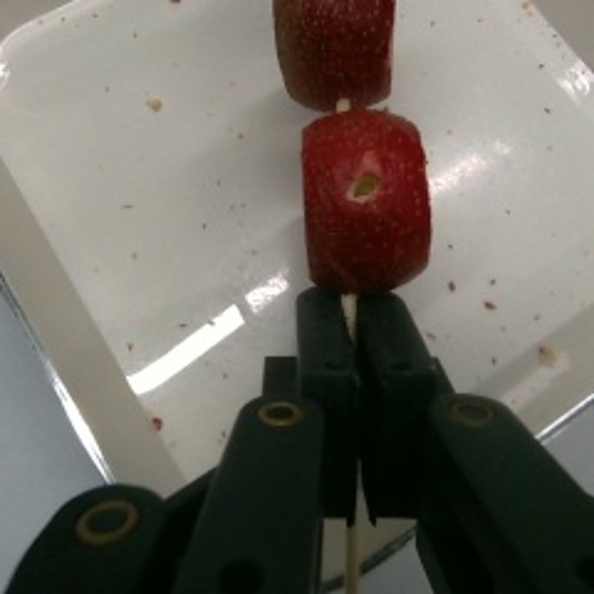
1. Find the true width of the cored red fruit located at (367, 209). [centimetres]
1.9 cm
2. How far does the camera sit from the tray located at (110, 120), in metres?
0.125 m
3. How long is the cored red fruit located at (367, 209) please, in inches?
1.1 in
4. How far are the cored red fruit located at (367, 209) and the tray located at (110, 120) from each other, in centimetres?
7.5 cm
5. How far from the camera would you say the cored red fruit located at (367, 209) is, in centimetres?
8.0 cm
